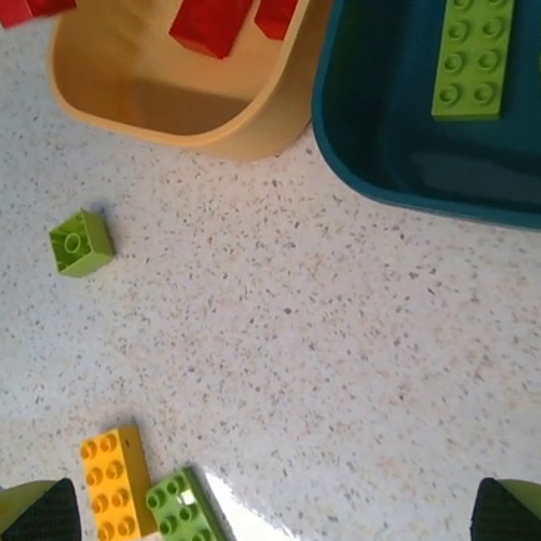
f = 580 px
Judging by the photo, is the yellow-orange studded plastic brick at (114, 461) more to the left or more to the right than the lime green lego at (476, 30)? Left.
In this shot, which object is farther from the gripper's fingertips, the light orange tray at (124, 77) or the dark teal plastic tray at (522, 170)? The light orange tray.
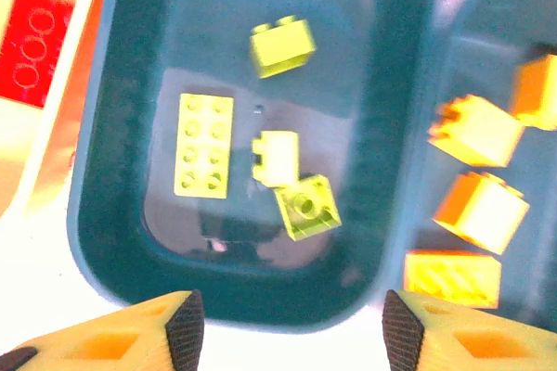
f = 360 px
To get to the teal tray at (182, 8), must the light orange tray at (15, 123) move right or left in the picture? Right.
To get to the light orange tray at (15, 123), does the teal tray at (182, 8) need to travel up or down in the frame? Down.
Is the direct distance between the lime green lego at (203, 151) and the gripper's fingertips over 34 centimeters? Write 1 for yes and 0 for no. 0
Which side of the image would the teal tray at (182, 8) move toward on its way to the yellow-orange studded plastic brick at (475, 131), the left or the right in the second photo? Right.
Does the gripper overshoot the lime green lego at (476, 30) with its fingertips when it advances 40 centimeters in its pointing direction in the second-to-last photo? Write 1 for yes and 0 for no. 1
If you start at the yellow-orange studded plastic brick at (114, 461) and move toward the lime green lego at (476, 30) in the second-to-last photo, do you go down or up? Up.
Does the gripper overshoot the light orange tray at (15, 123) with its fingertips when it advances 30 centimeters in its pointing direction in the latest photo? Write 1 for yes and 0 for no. 1
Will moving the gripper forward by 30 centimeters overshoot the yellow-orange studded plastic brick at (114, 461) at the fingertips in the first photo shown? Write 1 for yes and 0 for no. 1
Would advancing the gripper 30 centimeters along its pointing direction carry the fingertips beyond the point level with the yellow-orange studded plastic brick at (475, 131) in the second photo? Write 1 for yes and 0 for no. 1
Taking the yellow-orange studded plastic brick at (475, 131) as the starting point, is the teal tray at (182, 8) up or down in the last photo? Up.
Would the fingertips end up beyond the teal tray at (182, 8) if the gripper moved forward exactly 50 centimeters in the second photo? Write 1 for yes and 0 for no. 1
